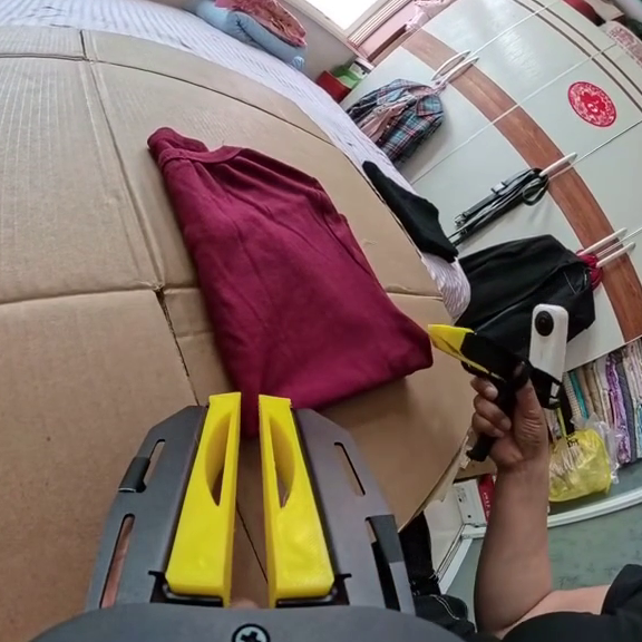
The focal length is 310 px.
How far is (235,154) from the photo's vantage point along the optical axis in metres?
0.404

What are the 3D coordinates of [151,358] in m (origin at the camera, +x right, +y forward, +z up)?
(-0.127, 0.213, -0.024)

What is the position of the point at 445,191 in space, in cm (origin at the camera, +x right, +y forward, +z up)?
(108.8, 260.2, 113.0)

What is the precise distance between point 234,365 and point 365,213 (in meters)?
0.655

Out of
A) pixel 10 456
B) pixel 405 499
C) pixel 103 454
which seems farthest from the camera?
pixel 405 499

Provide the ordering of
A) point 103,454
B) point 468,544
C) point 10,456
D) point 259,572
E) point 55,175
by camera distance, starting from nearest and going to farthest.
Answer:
point 10,456 < point 103,454 < point 259,572 < point 55,175 < point 468,544

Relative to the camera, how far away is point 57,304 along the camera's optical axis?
177 millimetres

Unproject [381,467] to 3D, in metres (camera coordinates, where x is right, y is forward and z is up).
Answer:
(0.082, 0.364, -0.175)

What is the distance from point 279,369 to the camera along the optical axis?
290 mm

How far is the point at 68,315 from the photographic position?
180 mm

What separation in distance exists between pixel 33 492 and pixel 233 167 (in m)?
0.424

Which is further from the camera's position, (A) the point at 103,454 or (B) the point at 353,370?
(B) the point at 353,370

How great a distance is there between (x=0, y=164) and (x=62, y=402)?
270 mm

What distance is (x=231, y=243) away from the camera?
31.8cm

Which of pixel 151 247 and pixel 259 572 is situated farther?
pixel 151 247

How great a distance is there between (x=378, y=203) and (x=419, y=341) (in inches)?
25.76

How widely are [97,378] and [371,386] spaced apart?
0.294 meters

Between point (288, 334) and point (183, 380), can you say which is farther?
point (288, 334)

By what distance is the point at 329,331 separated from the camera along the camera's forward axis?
1.187ft

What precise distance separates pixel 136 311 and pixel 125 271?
0.139 ft

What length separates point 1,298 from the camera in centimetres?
14.7

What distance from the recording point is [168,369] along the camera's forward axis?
0.721 ft

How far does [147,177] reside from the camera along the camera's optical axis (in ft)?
1.048
